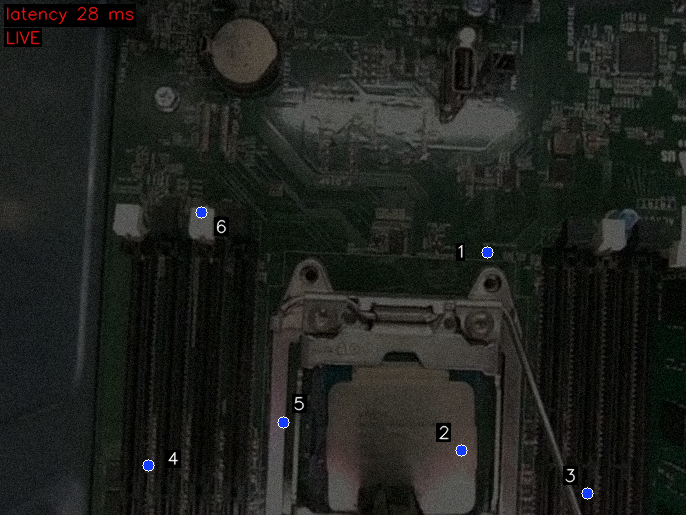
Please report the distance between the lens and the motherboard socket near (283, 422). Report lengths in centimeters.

~16 cm

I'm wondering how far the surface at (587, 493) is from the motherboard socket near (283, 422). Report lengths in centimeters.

~9 cm

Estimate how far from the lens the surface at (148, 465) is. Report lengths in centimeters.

~16 cm

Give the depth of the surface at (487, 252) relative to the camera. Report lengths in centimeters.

~17 cm

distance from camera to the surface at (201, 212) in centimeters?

~15 cm

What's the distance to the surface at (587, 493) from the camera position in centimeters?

~16 cm

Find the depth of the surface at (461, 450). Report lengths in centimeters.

~16 cm

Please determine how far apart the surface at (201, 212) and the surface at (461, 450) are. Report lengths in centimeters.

~10 cm

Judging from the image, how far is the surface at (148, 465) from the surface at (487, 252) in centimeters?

~12 cm

